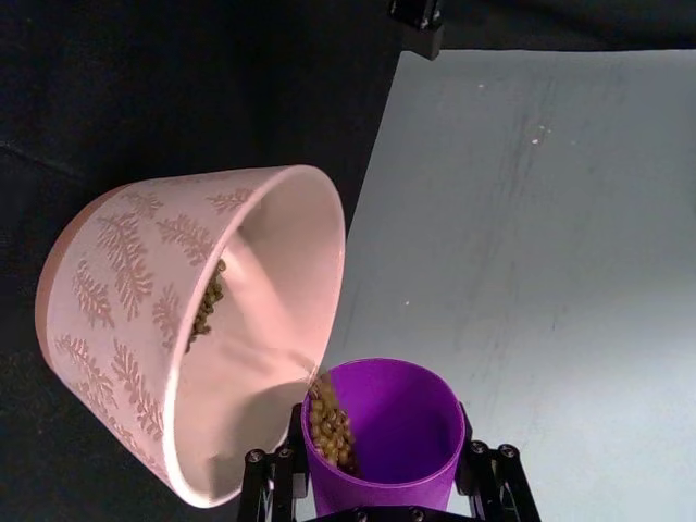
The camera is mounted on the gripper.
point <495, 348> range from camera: 27 in.
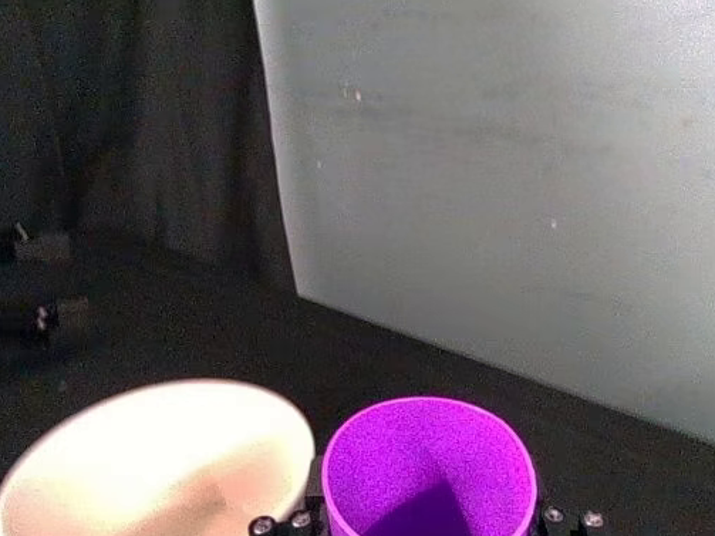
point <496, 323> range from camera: 32 in.
